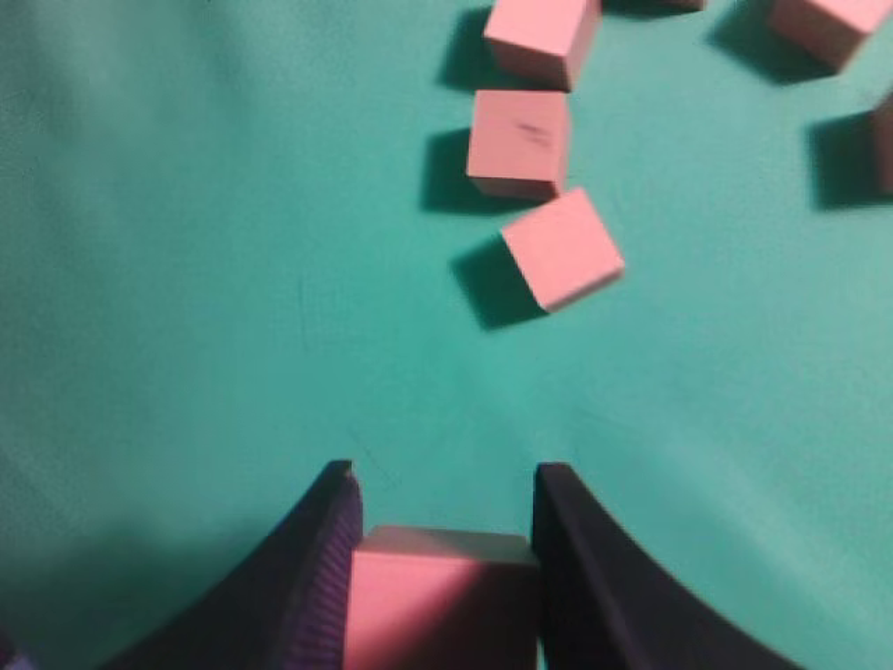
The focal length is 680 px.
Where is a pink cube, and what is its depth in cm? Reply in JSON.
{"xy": [565, 254], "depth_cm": 22.6}
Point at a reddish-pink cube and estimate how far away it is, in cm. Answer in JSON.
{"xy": [829, 28], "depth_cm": 22.1}
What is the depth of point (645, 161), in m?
0.25
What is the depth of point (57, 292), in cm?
30.8
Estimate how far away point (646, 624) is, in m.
0.07
